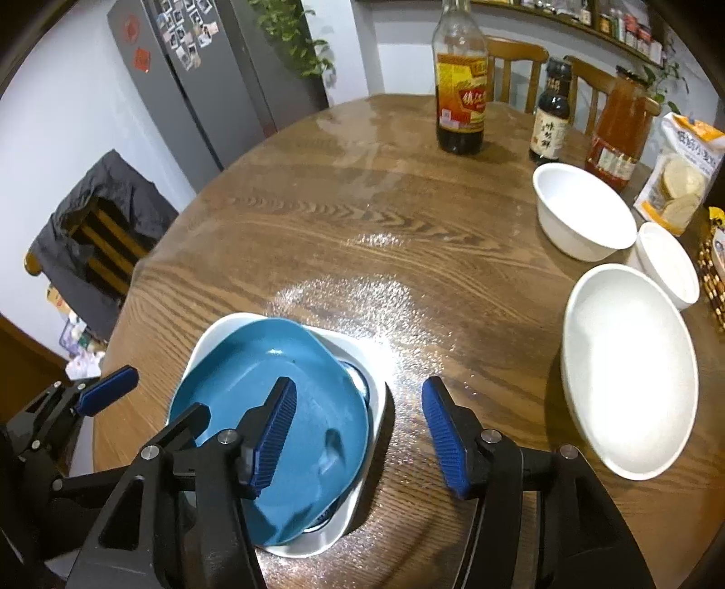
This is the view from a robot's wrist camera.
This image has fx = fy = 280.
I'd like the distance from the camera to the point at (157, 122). 101.2 centimeters.
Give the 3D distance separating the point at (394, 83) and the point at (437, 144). 117.3 centimeters.
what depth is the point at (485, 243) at 22.9 centimeters.
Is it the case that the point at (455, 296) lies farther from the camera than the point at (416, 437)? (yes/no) Yes.
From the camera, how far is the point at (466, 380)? 17.5 centimeters.
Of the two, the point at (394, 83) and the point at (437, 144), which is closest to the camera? The point at (437, 144).
